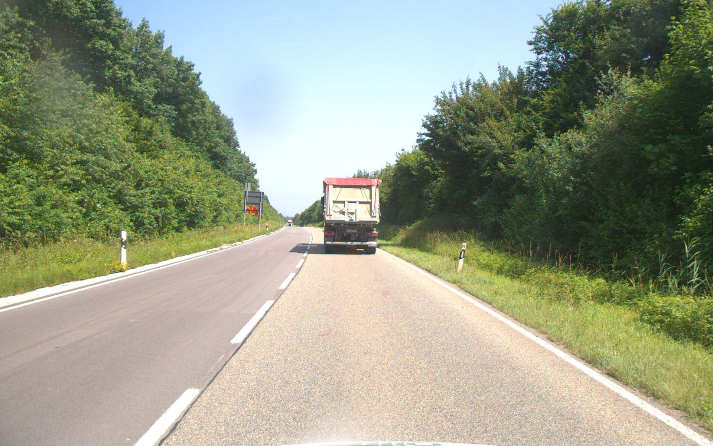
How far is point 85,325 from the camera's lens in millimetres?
8495

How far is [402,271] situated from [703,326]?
35.2ft

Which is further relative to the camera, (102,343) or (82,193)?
(82,193)

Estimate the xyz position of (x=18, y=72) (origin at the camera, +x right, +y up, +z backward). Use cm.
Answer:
(-1191, 483, -2075)

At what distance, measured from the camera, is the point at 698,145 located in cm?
1491

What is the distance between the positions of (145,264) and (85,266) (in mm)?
4265

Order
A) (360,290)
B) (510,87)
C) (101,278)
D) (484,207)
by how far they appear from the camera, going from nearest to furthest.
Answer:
1. (360,290)
2. (101,278)
3. (484,207)
4. (510,87)

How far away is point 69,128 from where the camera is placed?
87.9ft

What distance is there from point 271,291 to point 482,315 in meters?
4.95

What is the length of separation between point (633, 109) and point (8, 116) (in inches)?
787

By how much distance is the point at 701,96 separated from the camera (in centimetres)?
1547

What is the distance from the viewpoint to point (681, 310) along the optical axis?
350 inches

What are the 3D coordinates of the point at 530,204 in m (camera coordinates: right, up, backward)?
(7.14, 0.60, -25.41)

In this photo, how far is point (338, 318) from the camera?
955 cm

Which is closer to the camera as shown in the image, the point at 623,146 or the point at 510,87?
the point at 623,146

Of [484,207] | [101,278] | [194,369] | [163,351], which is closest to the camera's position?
[194,369]

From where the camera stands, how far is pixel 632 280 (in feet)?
48.0

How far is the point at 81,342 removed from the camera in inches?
290

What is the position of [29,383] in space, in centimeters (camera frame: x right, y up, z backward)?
(-305, -143, -550)

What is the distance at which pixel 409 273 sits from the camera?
58.7 feet

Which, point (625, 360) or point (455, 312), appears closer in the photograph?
point (625, 360)

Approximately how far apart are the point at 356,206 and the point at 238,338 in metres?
19.1

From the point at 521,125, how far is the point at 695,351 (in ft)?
73.2
